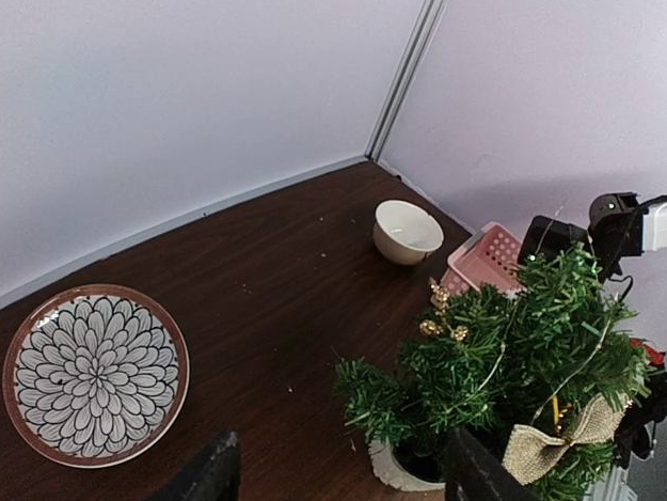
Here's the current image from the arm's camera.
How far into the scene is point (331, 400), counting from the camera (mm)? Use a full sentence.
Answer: Point (331, 400) lies at roughly 379 mm from the camera.
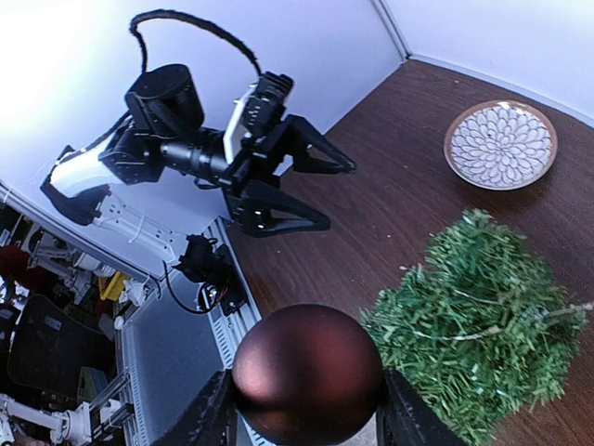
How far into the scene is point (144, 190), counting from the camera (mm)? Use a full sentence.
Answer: Point (144, 190) lies at roughly 744 mm from the camera.
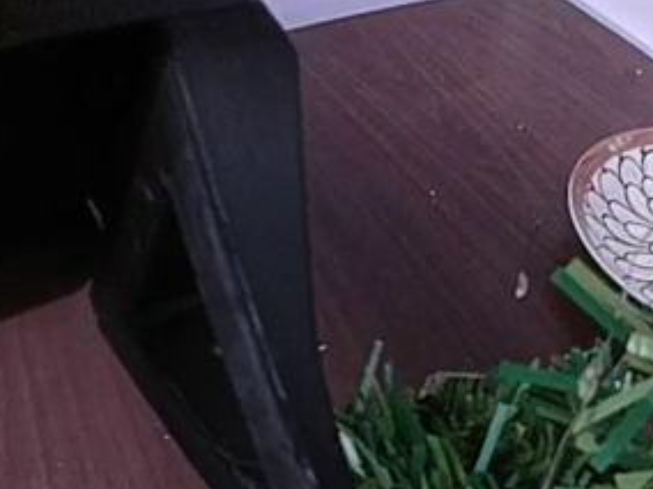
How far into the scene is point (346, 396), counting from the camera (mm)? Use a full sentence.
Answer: Point (346, 396) lies at roughly 405 mm from the camera.
